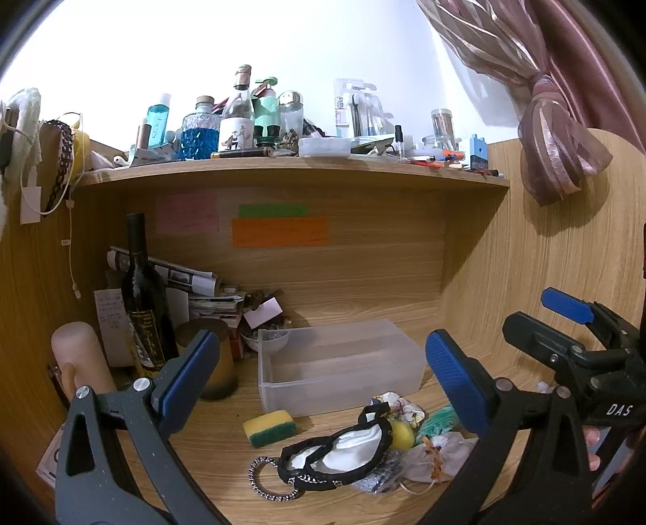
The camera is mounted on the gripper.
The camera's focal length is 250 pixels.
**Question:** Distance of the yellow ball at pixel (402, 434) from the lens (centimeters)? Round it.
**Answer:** ~22 cm.

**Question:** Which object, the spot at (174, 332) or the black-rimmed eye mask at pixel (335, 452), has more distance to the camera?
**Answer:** The spot at (174, 332).

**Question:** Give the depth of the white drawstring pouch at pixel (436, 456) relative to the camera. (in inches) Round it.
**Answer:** ~7 in.

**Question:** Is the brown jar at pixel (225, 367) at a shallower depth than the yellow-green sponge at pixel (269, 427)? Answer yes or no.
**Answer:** No.

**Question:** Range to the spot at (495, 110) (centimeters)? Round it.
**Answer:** ~40 cm.

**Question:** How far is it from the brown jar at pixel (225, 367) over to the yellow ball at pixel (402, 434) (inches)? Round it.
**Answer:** ~11 in.

